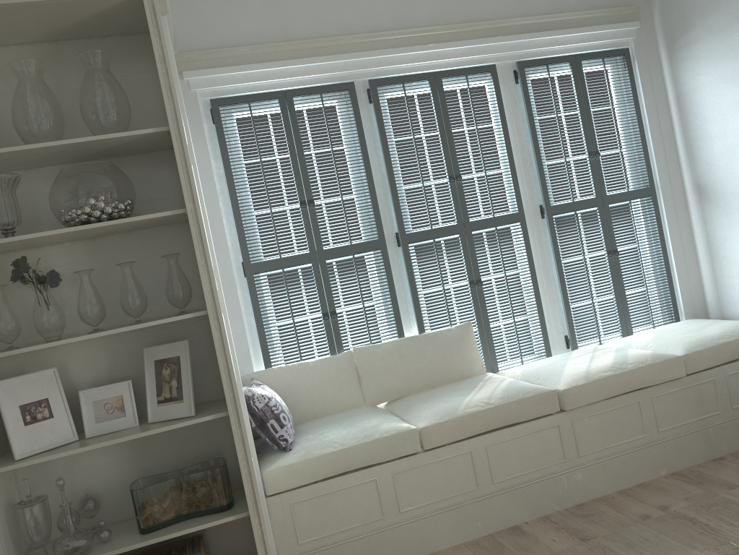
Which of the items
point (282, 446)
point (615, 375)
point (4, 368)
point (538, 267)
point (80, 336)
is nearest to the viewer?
point (80, 336)

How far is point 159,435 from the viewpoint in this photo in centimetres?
278

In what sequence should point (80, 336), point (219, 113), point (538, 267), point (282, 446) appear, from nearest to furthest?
point (80, 336), point (282, 446), point (219, 113), point (538, 267)

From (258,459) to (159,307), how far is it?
0.94 meters

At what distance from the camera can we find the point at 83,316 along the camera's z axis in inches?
99.7

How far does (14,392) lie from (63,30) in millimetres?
1467

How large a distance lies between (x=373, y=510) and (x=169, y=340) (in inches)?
49.4

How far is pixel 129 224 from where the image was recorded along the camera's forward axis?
2529 millimetres

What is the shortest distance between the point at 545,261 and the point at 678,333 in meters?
0.91

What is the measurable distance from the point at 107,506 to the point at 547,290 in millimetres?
2884

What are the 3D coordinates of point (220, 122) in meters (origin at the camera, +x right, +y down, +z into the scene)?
(-0.85, -0.88, 3.66)

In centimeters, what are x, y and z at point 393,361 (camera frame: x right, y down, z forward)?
(14, 49, 375)

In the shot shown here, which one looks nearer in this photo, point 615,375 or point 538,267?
point 615,375

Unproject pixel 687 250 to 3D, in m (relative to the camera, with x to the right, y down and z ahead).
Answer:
(2.23, -0.19, 4.48)

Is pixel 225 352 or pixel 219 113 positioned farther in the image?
pixel 219 113

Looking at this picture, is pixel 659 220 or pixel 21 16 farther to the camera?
pixel 659 220

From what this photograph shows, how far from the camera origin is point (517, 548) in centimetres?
300

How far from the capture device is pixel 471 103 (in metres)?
4.07

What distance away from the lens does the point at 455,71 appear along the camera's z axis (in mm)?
4046

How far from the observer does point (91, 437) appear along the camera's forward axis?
8.38 ft

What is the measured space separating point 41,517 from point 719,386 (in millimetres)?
3435

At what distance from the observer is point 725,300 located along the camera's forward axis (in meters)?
4.32

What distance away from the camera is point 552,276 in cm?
425
